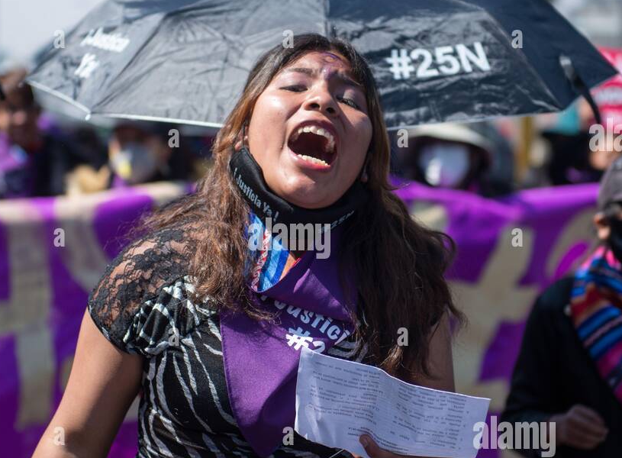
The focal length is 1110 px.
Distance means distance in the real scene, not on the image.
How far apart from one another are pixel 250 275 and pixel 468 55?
1.13 metres

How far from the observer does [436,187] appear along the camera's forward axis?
635 centimetres

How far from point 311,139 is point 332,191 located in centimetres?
12

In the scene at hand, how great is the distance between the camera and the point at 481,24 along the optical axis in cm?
317

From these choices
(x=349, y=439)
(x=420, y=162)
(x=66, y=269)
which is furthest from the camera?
(x=420, y=162)

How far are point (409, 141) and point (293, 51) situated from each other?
15.3 feet

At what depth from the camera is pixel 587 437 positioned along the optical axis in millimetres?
3361

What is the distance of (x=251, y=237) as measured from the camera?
2.36 metres

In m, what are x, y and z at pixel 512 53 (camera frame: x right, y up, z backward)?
(0.56, 0.49, -3.13)

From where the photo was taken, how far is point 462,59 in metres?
3.08

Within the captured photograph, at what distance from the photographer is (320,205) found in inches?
93.2

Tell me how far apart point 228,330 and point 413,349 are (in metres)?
0.41

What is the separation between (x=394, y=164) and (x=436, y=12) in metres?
0.57

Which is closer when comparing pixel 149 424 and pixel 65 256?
pixel 149 424

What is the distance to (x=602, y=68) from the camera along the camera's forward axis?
340 cm

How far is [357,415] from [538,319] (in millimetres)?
1562

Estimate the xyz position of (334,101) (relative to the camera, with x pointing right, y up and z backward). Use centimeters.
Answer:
(5, 28, -241)

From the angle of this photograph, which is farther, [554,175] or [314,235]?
[554,175]

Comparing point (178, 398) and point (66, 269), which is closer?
point (178, 398)

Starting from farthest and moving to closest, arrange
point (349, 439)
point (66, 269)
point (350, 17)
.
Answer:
point (66, 269) → point (350, 17) → point (349, 439)

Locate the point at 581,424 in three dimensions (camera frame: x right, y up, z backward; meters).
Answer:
(0.82, -0.59, -3.37)

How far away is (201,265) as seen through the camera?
7.45 feet

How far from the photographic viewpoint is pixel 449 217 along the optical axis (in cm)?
538
